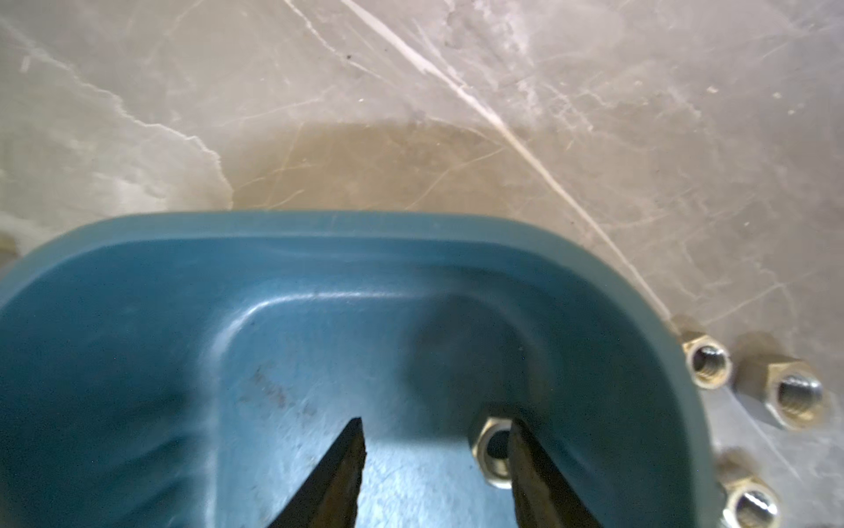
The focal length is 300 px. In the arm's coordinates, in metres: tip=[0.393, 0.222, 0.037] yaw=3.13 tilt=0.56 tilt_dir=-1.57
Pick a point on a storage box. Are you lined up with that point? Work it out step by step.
Storage box: pixel (137, 366)
Going straight down, the gripper lands at: (433, 404)
Error right in the picture ≈ -0.099 m
Error up in the picture ≈ 0.019 m
Picture right, in the arm's axes = (cos(yaw), sin(yaw)) = (cos(3.13), sin(3.13)) = (-1.000, 0.012)
Picture up, in the arm's axes = (-sin(yaw), cos(yaw)) = (-0.012, -1.000)
Move = error right × picture right + error up × picture up = -0.099 × (-1.000, 0.012) + 0.019 × (-0.012, -1.000) = (0.099, -0.020) m
New position = tip + move = (0.393, 0.222) + (0.099, -0.020) = (0.492, 0.202) m
Length of the move = √(0.099² + (-0.020)²) = 0.101 m
Lined up (within 0.02 m)? 0.101 ≥ 0.02, so no
